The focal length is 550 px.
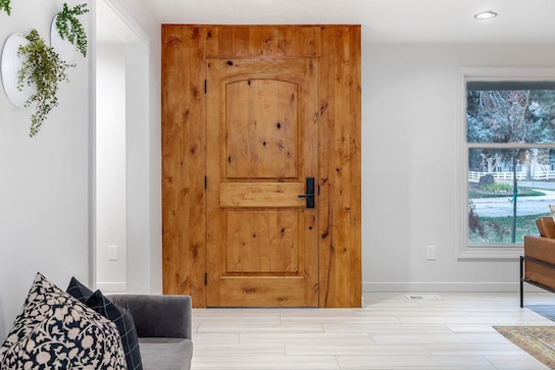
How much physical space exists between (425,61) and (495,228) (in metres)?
1.78

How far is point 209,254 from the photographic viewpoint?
4.62 m

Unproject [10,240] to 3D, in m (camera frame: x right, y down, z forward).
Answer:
(-0.94, 0.19, 1.92)

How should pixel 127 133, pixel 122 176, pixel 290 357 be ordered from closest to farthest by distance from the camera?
pixel 290 357, pixel 127 133, pixel 122 176

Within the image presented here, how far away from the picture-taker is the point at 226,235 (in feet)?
15.2

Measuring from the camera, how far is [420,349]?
11.7ft

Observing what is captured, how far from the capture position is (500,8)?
4.13 m

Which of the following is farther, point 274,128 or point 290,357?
point 274,128

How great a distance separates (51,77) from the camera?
2.04 m

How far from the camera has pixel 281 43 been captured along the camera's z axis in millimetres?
4580

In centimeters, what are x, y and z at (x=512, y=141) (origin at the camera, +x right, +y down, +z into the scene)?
(229, -43, 537)

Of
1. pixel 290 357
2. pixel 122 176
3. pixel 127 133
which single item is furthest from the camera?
pixel 122 176

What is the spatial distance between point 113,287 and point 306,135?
237 centimetres

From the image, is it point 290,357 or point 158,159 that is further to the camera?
point 158,159

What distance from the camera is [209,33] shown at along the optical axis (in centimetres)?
456

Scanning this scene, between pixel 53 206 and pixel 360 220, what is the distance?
281cm

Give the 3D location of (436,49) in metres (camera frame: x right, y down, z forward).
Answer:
(1.53, -1.31, 5.30)

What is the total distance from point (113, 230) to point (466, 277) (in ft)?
11.2

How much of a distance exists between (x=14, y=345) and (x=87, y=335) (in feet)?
0.61

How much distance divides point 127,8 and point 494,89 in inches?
143

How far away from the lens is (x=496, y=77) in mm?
5327

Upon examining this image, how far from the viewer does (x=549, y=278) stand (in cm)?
430

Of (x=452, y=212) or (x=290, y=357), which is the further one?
(x=452, y=212)
